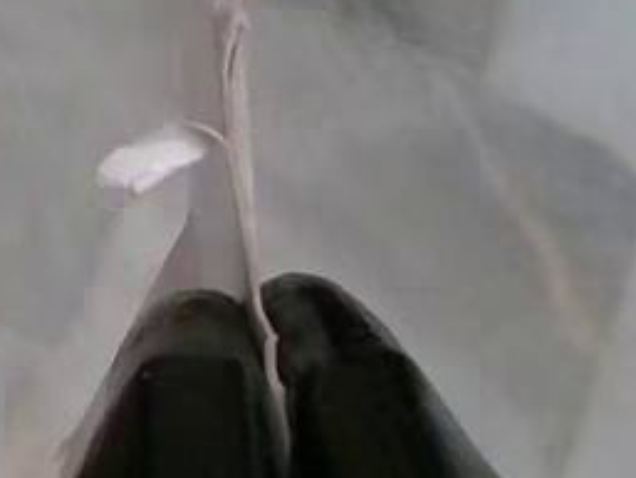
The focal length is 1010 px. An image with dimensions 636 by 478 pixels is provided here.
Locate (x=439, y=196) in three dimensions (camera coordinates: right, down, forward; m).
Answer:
(0.073, -0.027, 0.652)

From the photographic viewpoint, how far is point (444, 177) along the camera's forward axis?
2.147ft

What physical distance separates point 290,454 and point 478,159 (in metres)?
0.596

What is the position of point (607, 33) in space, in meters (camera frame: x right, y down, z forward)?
(0.181, -0.131, 0.672)

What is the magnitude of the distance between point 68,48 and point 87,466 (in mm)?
652

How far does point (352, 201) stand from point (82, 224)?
17.9cm

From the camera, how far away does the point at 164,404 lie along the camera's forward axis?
66mm

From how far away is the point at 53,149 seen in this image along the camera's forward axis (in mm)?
667

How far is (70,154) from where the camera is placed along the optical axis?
665mm

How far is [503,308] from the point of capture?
0.640 meters

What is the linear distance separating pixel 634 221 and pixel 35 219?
1.258 feet

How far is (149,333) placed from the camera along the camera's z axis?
80 mm

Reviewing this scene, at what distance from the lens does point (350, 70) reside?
66.9 cm

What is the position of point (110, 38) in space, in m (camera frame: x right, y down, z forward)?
(-0.145, -0.139, 0.679)

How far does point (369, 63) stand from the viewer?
26.36 inches

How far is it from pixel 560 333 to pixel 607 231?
0.229 ft

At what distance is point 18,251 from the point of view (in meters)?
0.659

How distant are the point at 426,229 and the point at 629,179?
0.128m
